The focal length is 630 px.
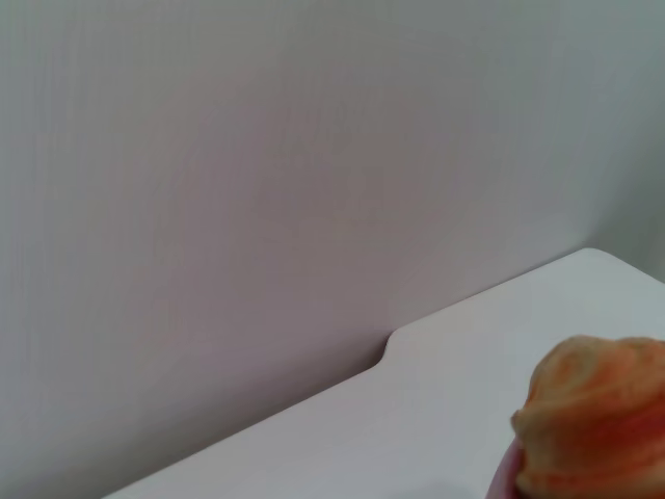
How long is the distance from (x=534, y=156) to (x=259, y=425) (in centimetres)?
33.3

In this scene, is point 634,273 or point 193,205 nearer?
point 193,205

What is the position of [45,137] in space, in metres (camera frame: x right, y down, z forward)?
(-0.112, -0.046, 0.256)

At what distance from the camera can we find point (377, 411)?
1.511ft

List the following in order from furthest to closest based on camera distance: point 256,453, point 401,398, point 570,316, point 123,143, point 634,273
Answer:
point 634,273 → point 570,316 → point 401,398 → point 256,453 → point 123,143

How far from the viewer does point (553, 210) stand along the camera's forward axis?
2.147ft

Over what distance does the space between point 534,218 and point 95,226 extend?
465mm

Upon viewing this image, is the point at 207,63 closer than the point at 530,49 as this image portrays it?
Yes

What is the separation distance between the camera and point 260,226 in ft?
1.202

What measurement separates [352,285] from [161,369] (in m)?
0.156

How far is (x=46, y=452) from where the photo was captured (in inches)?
13.50

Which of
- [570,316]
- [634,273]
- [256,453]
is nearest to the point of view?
[256,453]

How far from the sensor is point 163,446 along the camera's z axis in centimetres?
40.9

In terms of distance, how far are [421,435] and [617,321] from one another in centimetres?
30.7

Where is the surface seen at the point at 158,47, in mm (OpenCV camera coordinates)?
(-71, -87, 270)

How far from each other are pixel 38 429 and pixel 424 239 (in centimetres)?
30.3

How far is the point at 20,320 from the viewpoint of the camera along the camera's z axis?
0.290 meters

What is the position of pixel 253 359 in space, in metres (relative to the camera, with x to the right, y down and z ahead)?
(-0.049, 0.072, 0.428)

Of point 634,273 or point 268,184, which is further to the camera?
point 634,273

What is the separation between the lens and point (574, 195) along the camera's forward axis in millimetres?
672

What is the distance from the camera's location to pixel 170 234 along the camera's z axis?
325 millimetres

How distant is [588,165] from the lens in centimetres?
65.6

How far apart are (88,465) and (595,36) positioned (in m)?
0.492
